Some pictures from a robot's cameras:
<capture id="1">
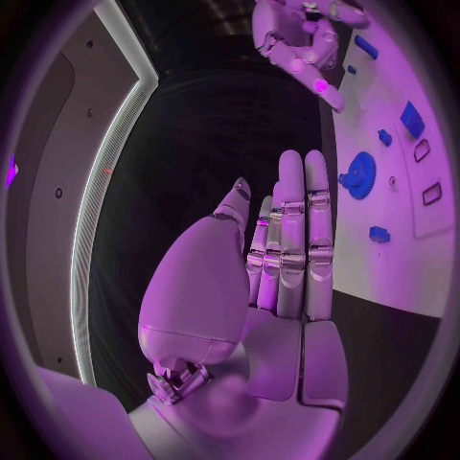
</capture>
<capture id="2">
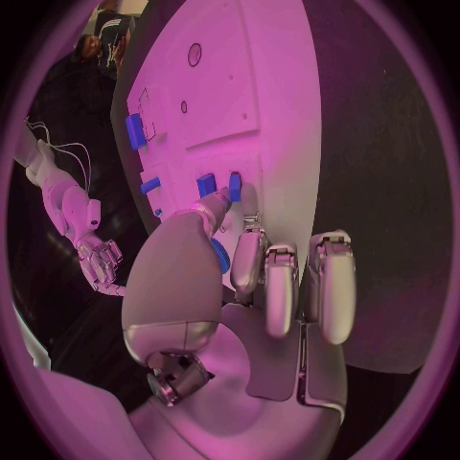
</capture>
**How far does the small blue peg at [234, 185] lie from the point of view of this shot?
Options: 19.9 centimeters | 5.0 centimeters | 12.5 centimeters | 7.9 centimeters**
12.5 centimeters

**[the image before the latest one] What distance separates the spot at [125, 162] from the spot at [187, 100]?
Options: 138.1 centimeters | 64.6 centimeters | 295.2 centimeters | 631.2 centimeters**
64.6 centimeters

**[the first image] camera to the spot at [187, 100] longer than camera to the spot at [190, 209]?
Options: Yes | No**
Yes

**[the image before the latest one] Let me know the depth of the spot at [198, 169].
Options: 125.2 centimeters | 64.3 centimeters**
64.3 centimeters

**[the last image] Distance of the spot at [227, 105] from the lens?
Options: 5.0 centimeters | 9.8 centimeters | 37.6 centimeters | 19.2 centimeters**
9.8 centimeters

